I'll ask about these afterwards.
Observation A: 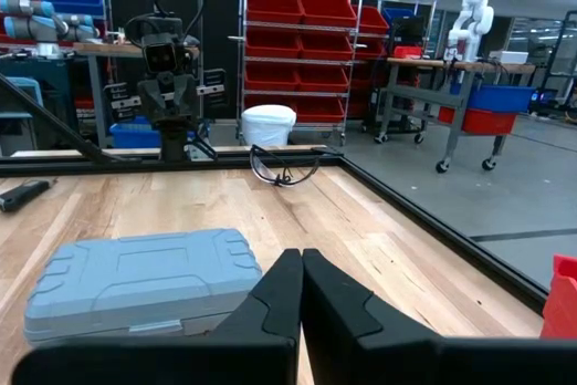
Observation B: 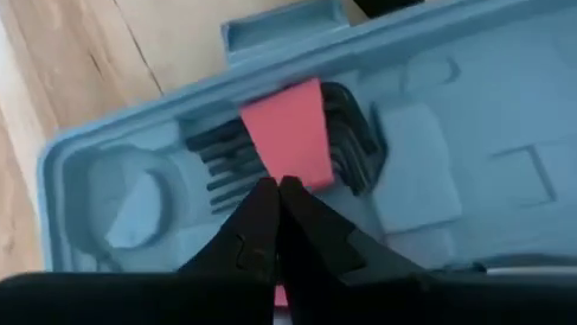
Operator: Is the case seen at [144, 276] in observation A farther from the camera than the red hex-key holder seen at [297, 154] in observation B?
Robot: Yes
